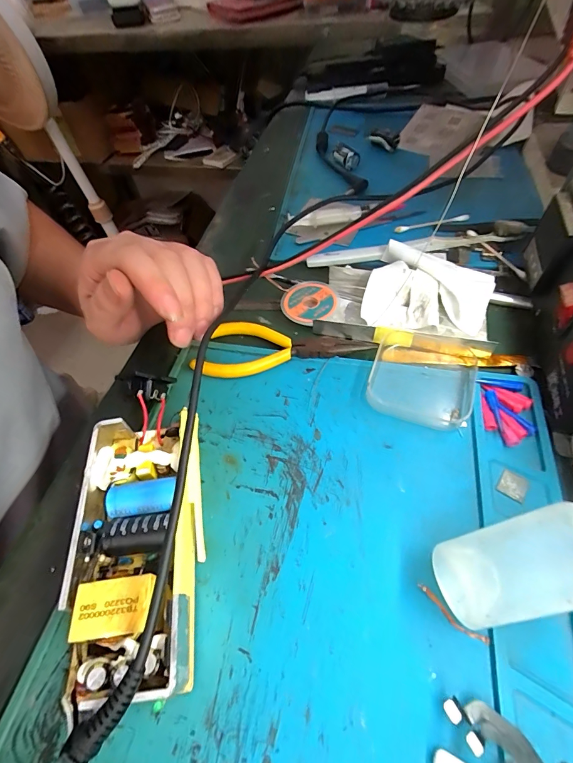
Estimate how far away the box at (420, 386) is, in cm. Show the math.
Endpoints: (367, 377), (473, 398)
Real span ~ 7.1 cm
Span in pixels = sqrt((473 - 367)**2 + (398 - 377)**2) = 108 px
Focal length ~ 360 px
Distance = focal length * real span / span in pixels = 360 * 7.1 / 108 = 23.7 cm
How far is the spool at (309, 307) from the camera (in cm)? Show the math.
Endpoints: (280, 303), (337, 303)
Real span ~ 4.5 cm
Span in pixels = 337 - 280 = 57 px
Distance = focal length * real span / span in pixels = 360 * 4.5 / 57 = 28.4 cm
